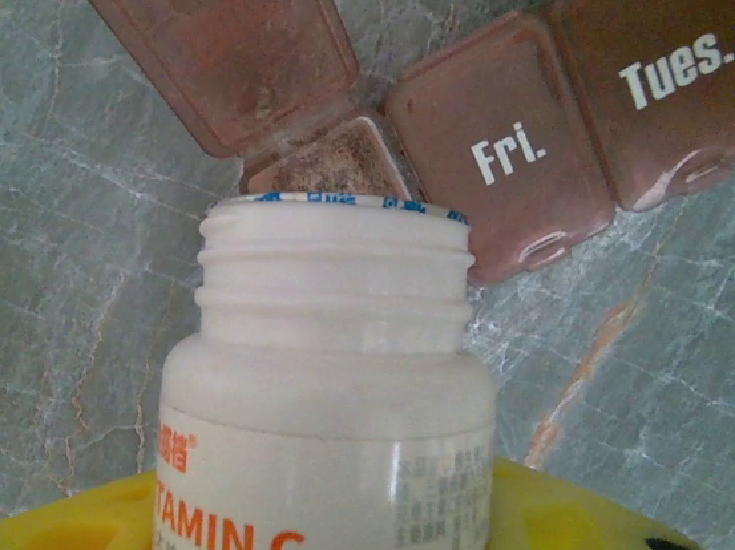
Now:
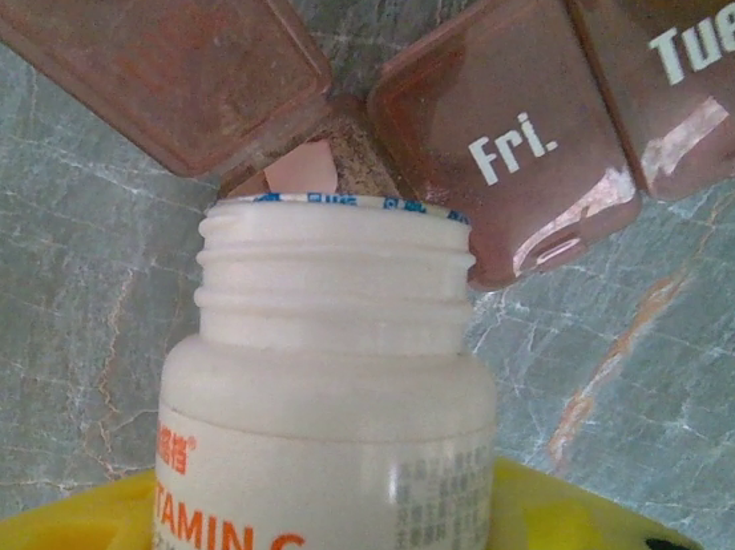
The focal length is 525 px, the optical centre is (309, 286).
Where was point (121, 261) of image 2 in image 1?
[115, 264]
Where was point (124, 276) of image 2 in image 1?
[115, 280]
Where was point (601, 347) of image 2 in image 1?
[566, 370]
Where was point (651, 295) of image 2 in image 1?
[609, 320]
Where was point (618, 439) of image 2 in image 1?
[584, 467]
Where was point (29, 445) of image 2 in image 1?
out of view
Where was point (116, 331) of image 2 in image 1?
[99, 338]
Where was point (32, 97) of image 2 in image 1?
[52, 99]
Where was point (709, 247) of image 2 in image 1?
[655, 276]
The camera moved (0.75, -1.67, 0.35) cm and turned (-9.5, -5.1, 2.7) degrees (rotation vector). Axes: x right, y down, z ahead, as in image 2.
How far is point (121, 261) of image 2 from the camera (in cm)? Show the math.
Match in image 1: (115, 264)
Lens distortion: small
Corrected for the turn = (115, 264) rotated by (9.5, 5.1, -2.7) degrees = (161, 185)
Shift in y = 185 - 261 = -76 px
Pixels from centre = 185 - 286 = -101 px
Depth = (focal length · move down - pixels from centre · move ahead) / shift = (525 · (-1.67) - (-101) · 0.35) / (-76) = (-876.75 - (-35.35)) / (-76) = -841.4 / (-76) = 11.1 cm
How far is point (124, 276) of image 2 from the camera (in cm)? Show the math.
Match in image 1: (115, 280)
Lens distortion: small
Corrected for the turn = (115, 280) rotated by (9.5, 5.1, -2.7) degrees = (162, 201)
Shift in y = 201 - 276 = -75 px
Pixels from centre = 201 - 286 = -85 px
Depth = (focal length · move down - pixels from centre · move ahead) / shift = (525 · (-1.67) - (-85) · 0.35) / (-75) = (-876.75 - (-29.75)) / (-75) = -847 / (-75) = 11.3 cm
